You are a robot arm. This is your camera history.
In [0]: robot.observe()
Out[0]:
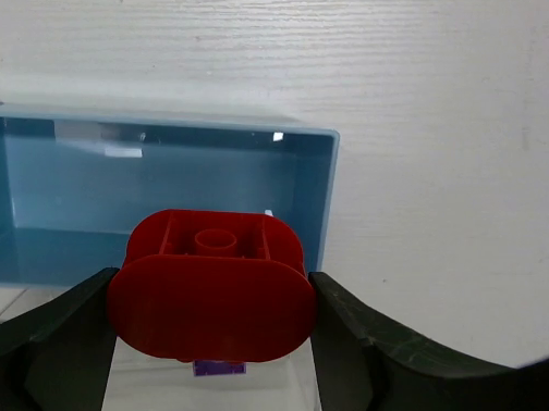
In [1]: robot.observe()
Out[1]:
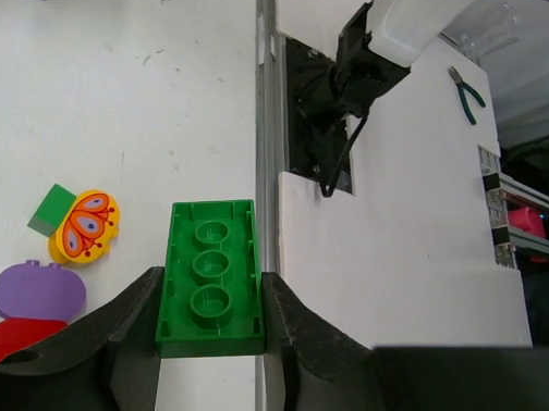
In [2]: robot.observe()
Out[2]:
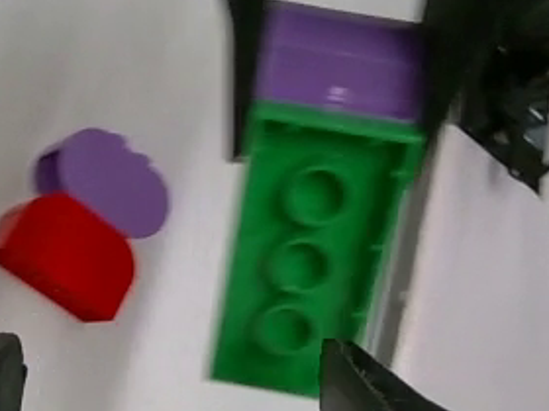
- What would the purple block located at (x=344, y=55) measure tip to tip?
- 3.2 cm
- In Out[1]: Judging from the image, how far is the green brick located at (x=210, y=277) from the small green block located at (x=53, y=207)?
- 22.9 cm
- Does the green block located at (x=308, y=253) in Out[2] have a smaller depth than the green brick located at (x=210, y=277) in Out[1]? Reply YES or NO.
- NO
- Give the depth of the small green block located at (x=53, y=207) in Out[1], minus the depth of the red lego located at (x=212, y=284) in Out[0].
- 20.4 cm
